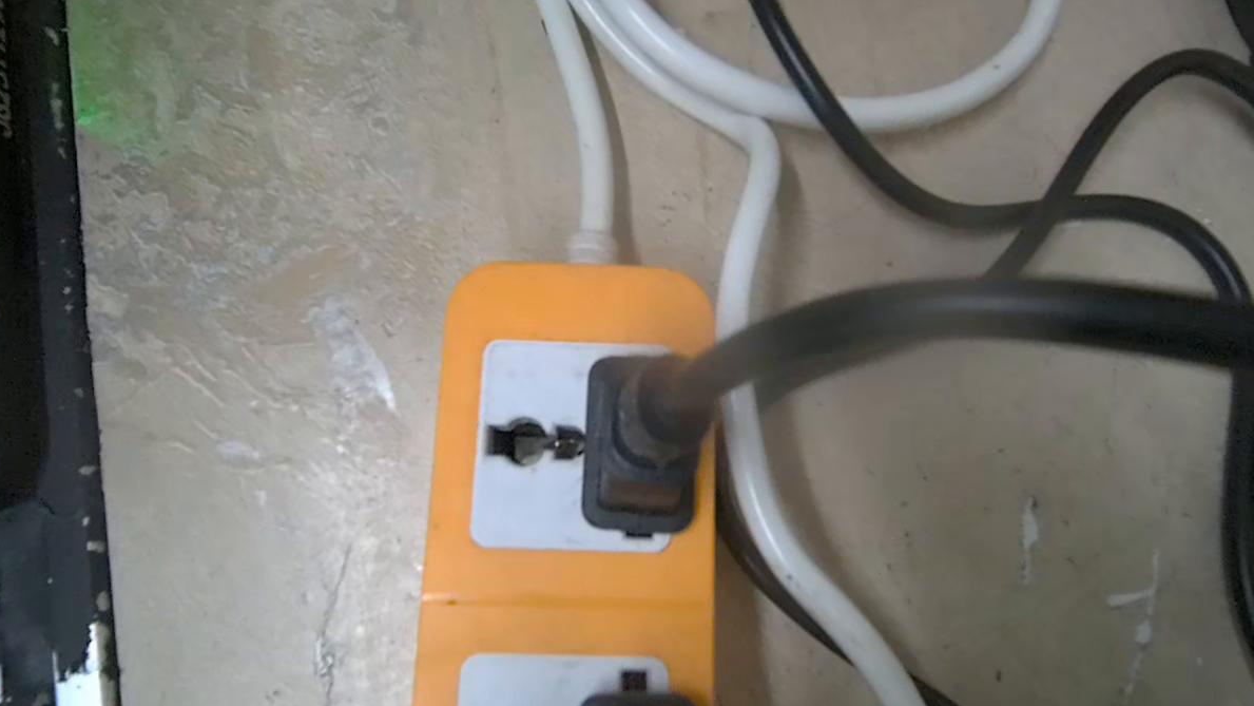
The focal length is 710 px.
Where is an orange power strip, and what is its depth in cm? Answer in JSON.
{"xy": [558, 618], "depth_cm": 11.6}
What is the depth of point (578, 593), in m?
0.12
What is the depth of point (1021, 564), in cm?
15.0
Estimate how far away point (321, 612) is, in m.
0.14
